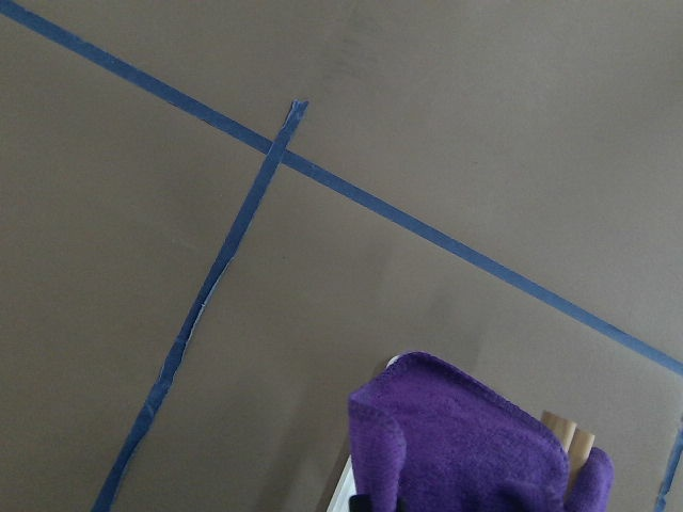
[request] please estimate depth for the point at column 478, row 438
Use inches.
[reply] About 9.4 inches.
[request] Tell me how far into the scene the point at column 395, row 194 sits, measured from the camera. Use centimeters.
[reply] Somewhere near 35.5 centimeters.
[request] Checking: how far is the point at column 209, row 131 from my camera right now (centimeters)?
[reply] About 32.2 centimeters.
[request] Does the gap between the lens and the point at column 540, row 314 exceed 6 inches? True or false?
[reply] true
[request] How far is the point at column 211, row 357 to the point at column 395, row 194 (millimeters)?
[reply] They're about 168 millimeters apart.
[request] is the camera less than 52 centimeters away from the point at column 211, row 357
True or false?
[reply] true
